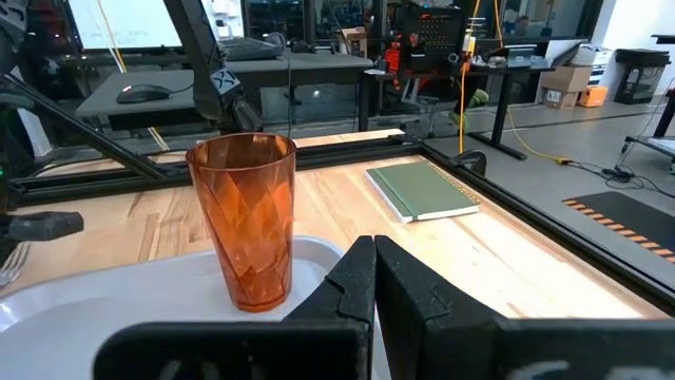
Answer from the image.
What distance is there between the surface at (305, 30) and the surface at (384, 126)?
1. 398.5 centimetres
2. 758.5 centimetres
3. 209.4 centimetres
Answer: 3
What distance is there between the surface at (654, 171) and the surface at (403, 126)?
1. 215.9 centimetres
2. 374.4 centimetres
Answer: 1
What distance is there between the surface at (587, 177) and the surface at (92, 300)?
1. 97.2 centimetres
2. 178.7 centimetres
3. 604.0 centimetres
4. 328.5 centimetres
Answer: 4
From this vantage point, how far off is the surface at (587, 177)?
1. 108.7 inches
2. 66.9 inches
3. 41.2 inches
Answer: 1
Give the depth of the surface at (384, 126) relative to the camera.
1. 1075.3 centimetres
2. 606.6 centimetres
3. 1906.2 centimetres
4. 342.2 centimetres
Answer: 4
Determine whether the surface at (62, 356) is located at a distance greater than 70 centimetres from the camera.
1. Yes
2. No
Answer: 2
